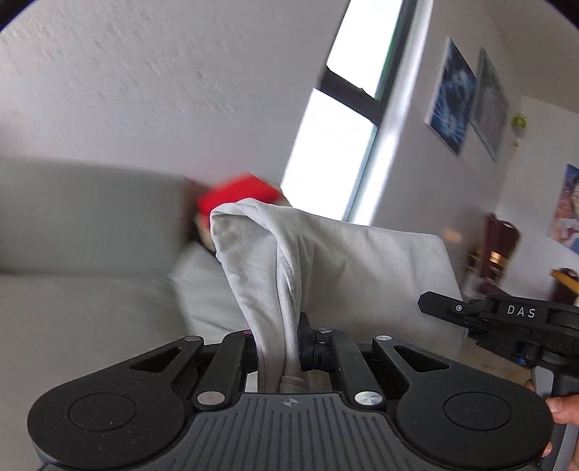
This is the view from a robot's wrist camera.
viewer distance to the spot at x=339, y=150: 113 cm.
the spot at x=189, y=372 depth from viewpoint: 8 cm.
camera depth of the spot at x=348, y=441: 5 cm.
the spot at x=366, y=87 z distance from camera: 103 cm.
